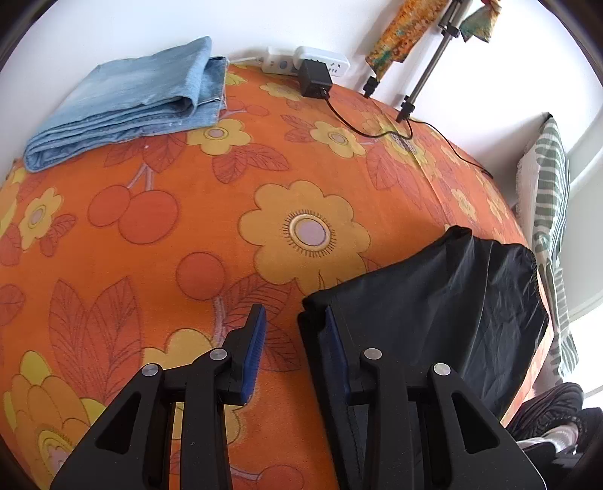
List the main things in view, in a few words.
Folded denim, black garment, flowered cloth, power strip, black adapter and cable, stand legs, striped fabric, gripper jaws
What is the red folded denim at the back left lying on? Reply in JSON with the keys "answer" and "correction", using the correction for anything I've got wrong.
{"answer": "an orange flowered cloth", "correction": "The folded denim is light blue, not red."}
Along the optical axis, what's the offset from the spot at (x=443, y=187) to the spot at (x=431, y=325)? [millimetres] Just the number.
-147
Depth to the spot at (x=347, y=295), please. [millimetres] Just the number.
144
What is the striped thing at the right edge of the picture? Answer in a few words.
Green-grey and white striped fabric, perhaps a pillow
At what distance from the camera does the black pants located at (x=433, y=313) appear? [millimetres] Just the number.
170
